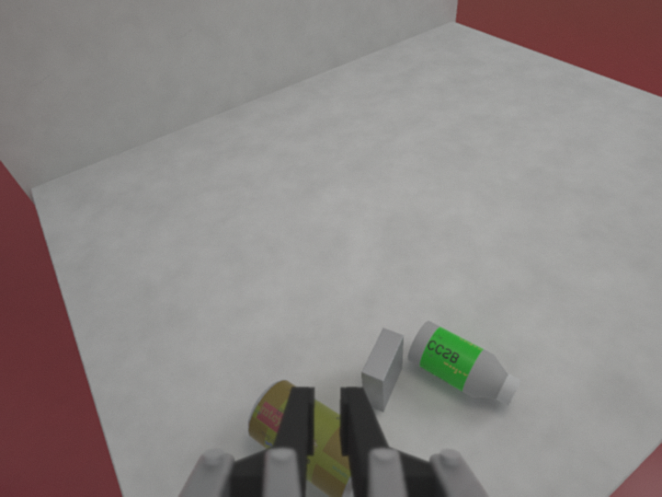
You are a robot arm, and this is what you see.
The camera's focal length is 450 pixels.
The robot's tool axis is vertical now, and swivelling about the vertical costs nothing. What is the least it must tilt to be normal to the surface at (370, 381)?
89°
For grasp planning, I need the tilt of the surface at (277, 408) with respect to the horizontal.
6°
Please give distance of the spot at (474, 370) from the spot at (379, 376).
10 cm
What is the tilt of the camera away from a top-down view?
43°
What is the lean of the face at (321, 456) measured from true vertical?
62°
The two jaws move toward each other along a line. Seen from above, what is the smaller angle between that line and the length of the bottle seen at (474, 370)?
38°
